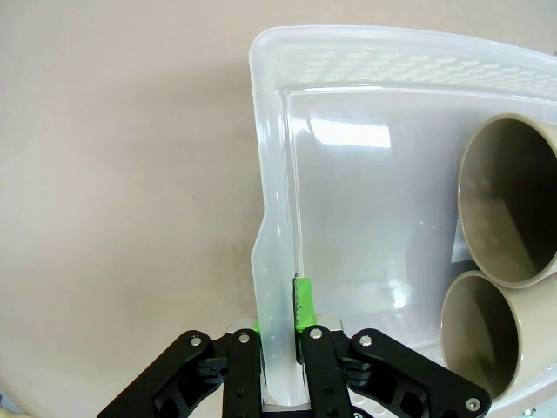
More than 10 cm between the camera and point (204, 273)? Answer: yep
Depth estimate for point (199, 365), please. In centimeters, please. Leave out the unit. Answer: 9.6
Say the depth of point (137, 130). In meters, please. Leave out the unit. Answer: 0.178
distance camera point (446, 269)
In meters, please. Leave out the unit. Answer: 0.186
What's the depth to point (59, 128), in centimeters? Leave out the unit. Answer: 17.8
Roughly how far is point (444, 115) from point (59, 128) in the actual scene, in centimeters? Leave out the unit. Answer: 25.1
